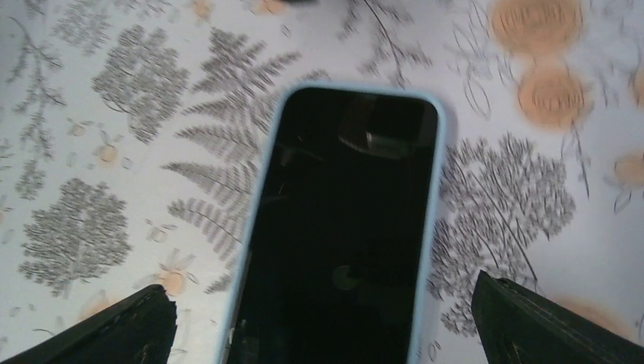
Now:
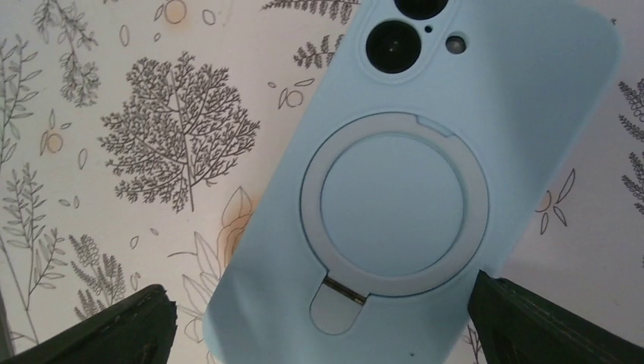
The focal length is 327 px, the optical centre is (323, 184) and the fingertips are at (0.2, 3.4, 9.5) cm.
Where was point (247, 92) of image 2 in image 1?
[133, 221]
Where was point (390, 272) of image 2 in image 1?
out of view
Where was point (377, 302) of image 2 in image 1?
out of view
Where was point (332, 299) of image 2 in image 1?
out of view
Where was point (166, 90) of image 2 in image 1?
[83, 205]
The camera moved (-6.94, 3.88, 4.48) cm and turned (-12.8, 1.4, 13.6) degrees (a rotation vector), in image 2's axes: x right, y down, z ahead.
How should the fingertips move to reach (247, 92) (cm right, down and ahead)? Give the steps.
In image 1: (133, 221)
Lens distortion: small
Without the rotation = (133, 221) rotated by (12.8, -1.4, -13.6) degrees = (131, 193)
Disparity in x = 131 − 247 = -116 px
Pixels from centre = 131 − 323 = -192 px
Depth = (focal length × move right − pixels from centre × move ahead) ÷ disparity = (327 × (-6.94) − (-192) × 4.48) ÷ (-116) = (-2269.38 − (-860.16)) ÷ (-116) = -1409.22 ÷ (-116) = 12.1 cm
Right of the camera = (x − centre x) × depth ÷ focal length = (247 − 323) × 12.1 ÷ 327 = -2.8 cm
Down from the camera = (y − centre y) × depth ÷ focal length = (92 − 184) × 12.1 ÷ 327 = -3.4 cm
From the fingertips = (right, down, depth) − fingertips = (-2.8, -3.4, 12.1) − (0.2, 3.4, 9.5) = (-3.0, -6.8, 2.6) cm
Would the fingertips close on that exact spot? no
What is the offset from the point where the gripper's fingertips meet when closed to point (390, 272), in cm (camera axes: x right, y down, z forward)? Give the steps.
In image 1: out of view, so can't triangulate
Depth by eye ≈ 10.0 cm
Right of the camera = (x − centre x) × depth ÷ focal length = (390 − 323) × 10.0 ÷ 327 = 2.0 cm
Down from the camera = (y − centre y) × depth ÷ focal length = (272 − 184) × 10.0 ÷ 327 = 2.7 cm
From the fingertips = (right, down, depth) − fingertips = (2.0, 2.7, 10.0) − (0.2, 3.4, 9.5) = (1.8, -0.7, 0.5) cm
Would the fingertips close on that exact spot? maybe
